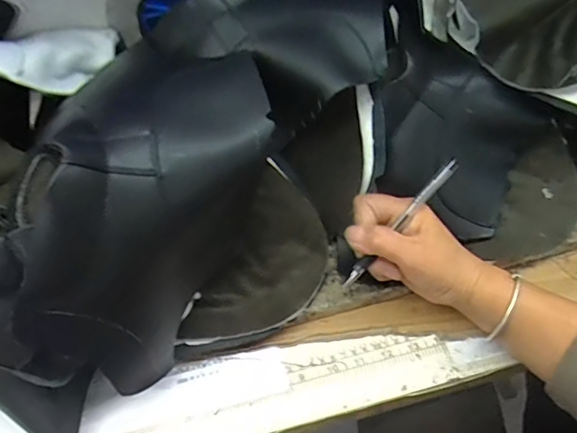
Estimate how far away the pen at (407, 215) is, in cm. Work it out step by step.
Edges: (456, 160), (343, 285)
Physical size across the line of sight ≈ 13.7 cm
Size in pixels = √((456 - 343)² + (285 - 160)²) = 169 px
Focal length ≈ 490 px
Depth = focal length · physical size / size in pixels = 490 · 13.7 / 169 = 39.7 cm
